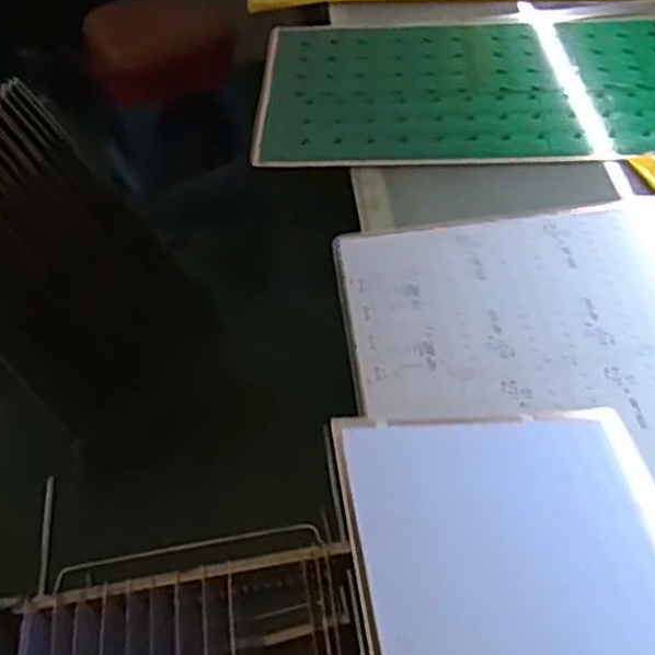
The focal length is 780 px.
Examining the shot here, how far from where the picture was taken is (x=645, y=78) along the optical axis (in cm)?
103.5

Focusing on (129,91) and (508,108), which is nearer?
(508,108)

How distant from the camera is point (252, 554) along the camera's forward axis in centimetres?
91.7

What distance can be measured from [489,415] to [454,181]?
0.342 metres

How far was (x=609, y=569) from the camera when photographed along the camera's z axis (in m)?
0.639

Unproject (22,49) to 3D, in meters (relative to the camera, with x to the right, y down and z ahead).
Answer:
(-0.751, -0.684, 1.909)

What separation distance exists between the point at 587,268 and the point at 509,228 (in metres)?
0.101

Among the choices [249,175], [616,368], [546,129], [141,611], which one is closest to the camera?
[616,368]

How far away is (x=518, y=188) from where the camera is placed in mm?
932

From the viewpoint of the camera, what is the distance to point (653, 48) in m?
1.076

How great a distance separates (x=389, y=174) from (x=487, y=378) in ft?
1.059

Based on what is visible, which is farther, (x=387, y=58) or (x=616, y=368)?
(x=387, y=58)

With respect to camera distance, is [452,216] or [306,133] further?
[306,133]

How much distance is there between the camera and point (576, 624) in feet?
2.116

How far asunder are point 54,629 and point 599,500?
1.911 feet

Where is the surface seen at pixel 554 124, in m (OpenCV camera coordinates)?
(0.291, -0.260, 0.985)

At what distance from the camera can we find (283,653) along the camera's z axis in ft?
3.424

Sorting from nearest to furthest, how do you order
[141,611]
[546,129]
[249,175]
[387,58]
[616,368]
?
1. [616,368]
2. [141,611]
3. [546,129]
4. [387,58]
5. [249,175]

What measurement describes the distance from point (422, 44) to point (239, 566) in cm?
74.5

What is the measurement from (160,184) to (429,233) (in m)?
0.909

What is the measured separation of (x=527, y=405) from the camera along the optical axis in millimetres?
737

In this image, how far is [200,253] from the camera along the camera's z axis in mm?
1513

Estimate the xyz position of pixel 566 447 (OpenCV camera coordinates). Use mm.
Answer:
(211, 106, 686)
